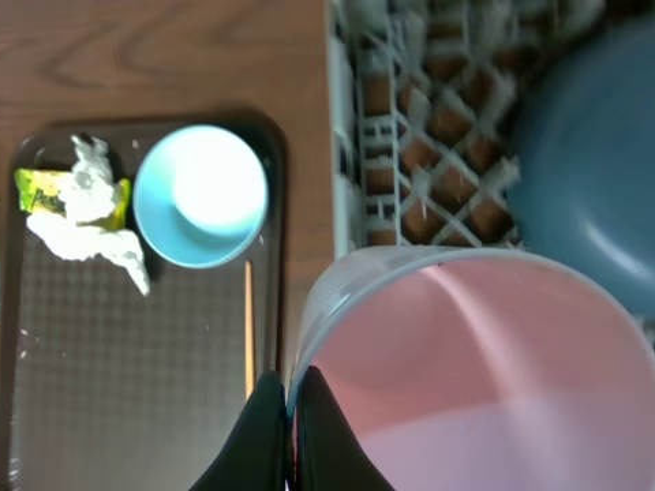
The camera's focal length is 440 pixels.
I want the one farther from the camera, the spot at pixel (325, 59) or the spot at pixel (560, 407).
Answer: The spot at pixel (325, 59)
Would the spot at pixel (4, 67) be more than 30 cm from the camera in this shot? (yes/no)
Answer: Yes
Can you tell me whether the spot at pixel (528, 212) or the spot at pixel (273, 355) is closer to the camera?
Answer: The spot at pixel (528, 212)
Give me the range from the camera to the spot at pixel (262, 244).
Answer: 40.0 cm
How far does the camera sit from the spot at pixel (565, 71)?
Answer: 29.4 cm
